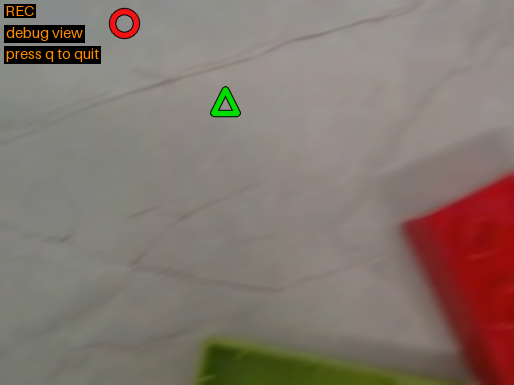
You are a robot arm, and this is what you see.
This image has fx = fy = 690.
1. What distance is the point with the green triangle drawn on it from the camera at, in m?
0.154 m
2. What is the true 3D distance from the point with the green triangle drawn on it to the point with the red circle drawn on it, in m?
0.026 m
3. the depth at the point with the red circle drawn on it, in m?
0.154 m
